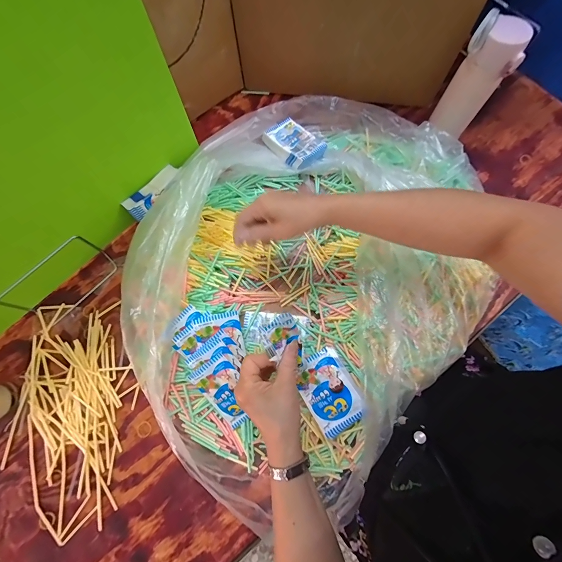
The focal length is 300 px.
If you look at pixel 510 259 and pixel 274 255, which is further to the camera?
pixel 274 255

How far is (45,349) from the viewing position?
19.28 inches

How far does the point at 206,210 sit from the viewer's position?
1.784ft

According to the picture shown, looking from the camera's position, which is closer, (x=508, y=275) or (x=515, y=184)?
(x=508, y=275)

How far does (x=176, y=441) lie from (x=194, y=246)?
0.926ft

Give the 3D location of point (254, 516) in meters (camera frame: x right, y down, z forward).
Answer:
(-0.034, 0.307, 0.393)

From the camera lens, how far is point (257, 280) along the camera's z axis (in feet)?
1.702

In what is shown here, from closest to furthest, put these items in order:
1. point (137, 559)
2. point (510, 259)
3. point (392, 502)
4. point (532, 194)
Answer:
1. point (392, 502)
2. point (510, 259)
3. point (137, 559)
4. point (532, 194)

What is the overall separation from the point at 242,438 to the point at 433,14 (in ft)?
2.261

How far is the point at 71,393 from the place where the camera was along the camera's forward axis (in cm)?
46.0

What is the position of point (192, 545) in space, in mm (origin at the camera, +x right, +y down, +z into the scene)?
(-125, 376, 428)

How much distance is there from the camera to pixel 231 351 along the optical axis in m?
0.433

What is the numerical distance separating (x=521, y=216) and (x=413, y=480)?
27.4 centimetres

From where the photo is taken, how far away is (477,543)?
0.198 metres

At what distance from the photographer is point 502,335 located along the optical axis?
71.5cm

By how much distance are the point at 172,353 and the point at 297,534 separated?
27.7cm

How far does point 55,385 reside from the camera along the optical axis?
1.555 feet

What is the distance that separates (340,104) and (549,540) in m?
0.610

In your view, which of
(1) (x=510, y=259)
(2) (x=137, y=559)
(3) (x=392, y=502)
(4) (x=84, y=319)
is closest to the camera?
(3) (x=392, y=502)

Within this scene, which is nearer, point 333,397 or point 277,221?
point 277,221

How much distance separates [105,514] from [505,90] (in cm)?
106.2

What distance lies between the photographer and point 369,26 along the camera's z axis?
52.2cm

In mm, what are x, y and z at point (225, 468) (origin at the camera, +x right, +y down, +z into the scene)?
(-80, 270, 433)
